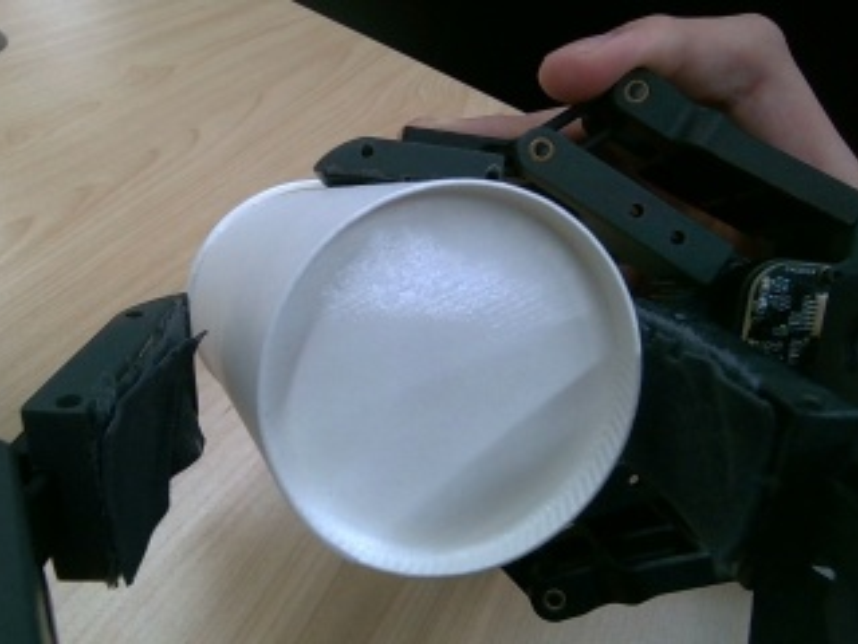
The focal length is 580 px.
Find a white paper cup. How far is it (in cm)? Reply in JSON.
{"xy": [416, 315], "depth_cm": 7.6}
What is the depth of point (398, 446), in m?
0.076
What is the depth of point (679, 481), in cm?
7.7
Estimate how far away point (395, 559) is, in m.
0.076
